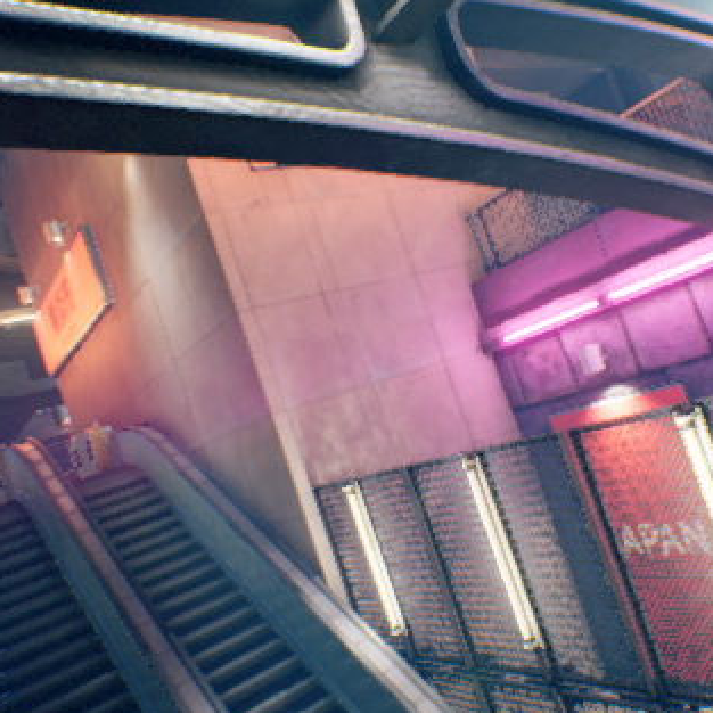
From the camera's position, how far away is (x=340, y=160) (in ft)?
8.41

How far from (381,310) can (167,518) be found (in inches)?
203

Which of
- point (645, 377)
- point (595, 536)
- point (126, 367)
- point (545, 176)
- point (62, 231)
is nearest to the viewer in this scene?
point (545, 176)

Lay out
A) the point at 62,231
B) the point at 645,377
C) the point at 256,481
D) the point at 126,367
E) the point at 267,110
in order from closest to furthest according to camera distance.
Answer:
1. the point at 267,110
2. the point at 645,377
3. the point at 256,481
4. the point at 126,367
5. the point at 62,231

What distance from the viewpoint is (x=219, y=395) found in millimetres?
11731

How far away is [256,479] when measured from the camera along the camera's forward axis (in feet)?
37.2

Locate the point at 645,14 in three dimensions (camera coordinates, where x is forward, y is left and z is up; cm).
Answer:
(348, -145, 172)

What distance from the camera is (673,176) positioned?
320 cm

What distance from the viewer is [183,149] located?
2297 mm

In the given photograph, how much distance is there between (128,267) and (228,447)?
4.24m

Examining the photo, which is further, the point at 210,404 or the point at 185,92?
the point at 210,404

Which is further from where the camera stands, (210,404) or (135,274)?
(135,274)

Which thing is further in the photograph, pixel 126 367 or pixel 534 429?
pixel 126 367

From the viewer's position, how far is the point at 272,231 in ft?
36.1

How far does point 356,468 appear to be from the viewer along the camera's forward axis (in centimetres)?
1074

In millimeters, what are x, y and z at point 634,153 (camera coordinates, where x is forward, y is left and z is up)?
(3216, -1284, 936)

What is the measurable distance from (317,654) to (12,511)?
6432 millimetres

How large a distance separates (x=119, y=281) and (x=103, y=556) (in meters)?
5.97

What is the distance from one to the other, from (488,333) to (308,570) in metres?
4.85

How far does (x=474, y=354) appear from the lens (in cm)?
1235

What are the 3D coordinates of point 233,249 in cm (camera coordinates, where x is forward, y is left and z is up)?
(1064, 171, 155)

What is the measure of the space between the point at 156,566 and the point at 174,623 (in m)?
1.52

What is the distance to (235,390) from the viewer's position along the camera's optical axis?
11182 millimetres
